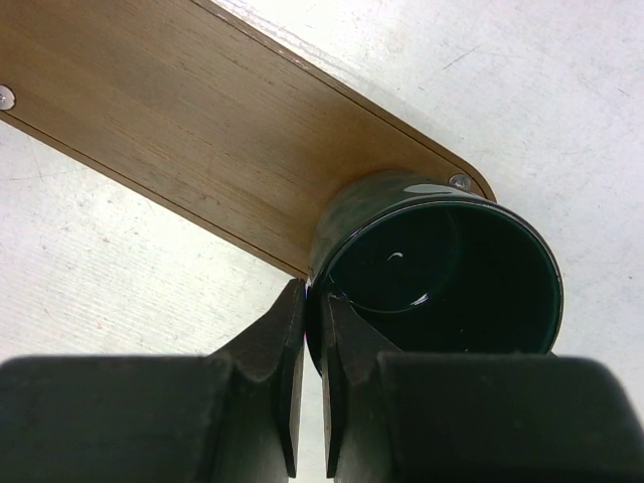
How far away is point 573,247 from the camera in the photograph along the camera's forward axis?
0.244 meters

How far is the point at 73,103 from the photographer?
194 millimetres

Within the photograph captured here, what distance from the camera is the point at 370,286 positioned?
21.9 cm

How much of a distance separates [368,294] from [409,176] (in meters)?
0.068

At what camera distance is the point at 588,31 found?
0.207 meters

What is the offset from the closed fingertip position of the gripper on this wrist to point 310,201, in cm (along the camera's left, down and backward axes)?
(0.2, -3.9, -6.1)

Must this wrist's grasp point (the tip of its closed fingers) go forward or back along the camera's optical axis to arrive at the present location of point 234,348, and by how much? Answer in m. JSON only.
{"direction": "back", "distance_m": 0.066}

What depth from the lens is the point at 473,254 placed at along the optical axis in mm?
199

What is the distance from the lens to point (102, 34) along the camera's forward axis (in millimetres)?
185

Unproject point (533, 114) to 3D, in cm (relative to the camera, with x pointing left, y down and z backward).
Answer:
(-12.0, -7.1, -22.0)

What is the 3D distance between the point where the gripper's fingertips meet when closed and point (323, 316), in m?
0.045

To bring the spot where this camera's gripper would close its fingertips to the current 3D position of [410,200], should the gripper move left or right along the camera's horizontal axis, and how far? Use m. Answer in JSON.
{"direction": "right", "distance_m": 0.031}

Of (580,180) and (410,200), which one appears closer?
(410,200)

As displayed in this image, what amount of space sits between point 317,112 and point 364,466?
17.4 cm

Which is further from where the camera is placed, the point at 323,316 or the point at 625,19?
the point at 625,19

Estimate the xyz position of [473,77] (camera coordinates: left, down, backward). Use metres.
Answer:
(-0.084, -0.089, -0.215)

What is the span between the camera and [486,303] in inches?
7.14

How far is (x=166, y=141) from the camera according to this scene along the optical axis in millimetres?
200

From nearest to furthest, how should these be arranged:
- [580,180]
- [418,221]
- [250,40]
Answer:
1. [250,40]
2. [418,221]
3. [580,180]

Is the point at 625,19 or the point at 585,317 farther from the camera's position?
the point at 585,317

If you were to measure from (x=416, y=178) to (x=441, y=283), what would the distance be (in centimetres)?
6.5

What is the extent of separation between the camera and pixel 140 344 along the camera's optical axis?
0.267 meters

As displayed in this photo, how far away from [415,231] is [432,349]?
0.062 m

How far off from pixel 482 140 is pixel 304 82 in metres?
0.107

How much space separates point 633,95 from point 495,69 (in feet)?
0.260

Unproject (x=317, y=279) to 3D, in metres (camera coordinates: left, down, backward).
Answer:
(0.001, 0.012, -0.127)

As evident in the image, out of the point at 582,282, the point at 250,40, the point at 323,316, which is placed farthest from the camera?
the point at 582,282
